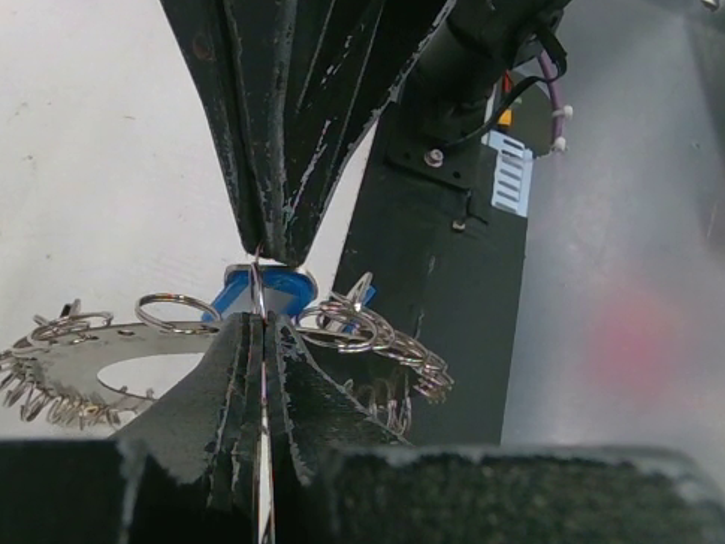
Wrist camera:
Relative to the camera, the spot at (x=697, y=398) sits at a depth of 0.49 meters.
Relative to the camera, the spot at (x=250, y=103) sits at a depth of 0.13 meters.
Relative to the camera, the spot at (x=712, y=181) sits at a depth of 0.59 meters.
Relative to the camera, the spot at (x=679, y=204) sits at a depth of 0.56 meters.
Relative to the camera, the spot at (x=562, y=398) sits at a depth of 0.45 meters.
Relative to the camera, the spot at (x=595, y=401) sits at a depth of 0.46 meters.
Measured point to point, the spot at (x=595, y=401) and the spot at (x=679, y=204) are 0.20 meters apart.
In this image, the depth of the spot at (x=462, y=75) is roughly 0.48 meters.
